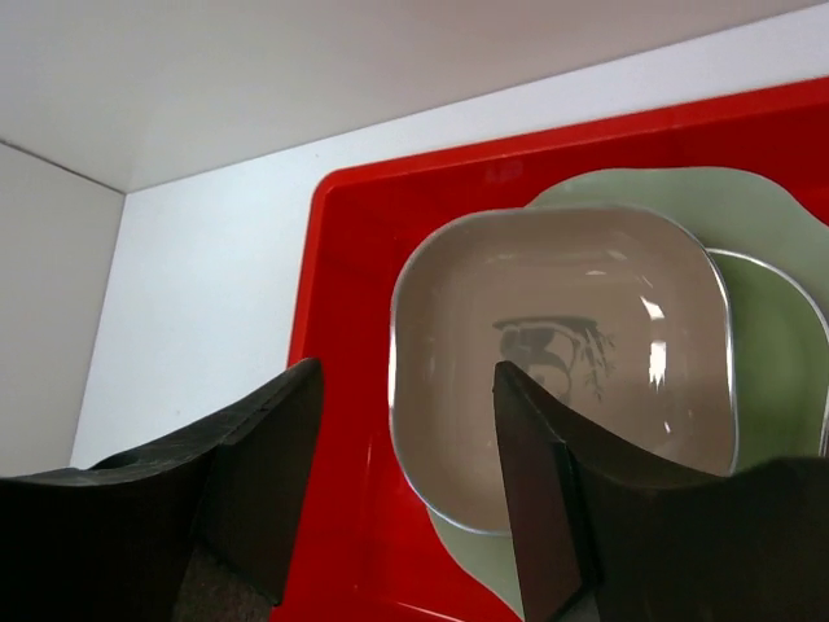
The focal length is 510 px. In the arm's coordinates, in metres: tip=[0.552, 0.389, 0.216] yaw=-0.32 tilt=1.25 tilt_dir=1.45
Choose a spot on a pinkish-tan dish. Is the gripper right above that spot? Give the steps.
Pinkish-tan dish: at (557, 350)
Going straight down, the gripper lands at: (574, 425)
Error right in the picture ≈ 0.017 m (measured parallel to the ground, though from here the point appears left of the landing spot)
Error up in the picture ≈ 0.026 m
Picture right, in the arm's axes = (cos(yaw), sin(yaw)) = (cos(-0.32), sin(-0.32)) = (0.949, -0.315)
Picture up, in the arm's axes = (-sin(yaw), cos(yaw)) = (0.315, 0.949)
Move = error right · picture right + error up · picture up = 0.017 · (0.949, -0.315) + 0.026 · (0.315, 0.949) = (0.024, 0.019) m
Goal = tip + move = (0.552, 0.389) + (0.024, 0.019) = (0.576, 0.408) m
Length of the move = √(0.024² + 0.019²) = 0.031 m
Lined up (within 0.02 m)? 0.031 ≥ 0.02, so no
